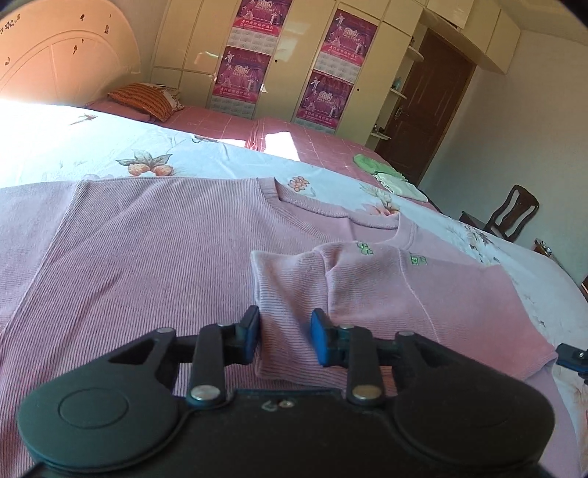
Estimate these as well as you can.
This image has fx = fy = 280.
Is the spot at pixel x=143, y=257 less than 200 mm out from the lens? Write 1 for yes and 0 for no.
1

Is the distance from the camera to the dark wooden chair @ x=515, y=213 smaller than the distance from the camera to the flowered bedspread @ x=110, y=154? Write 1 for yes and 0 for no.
0

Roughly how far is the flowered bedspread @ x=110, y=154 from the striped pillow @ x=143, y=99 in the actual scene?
The 3D distance between the flowered bedspread @ x=110, y=154 and the striped pillow @ x=143, y=99 comes to 1273 mm.

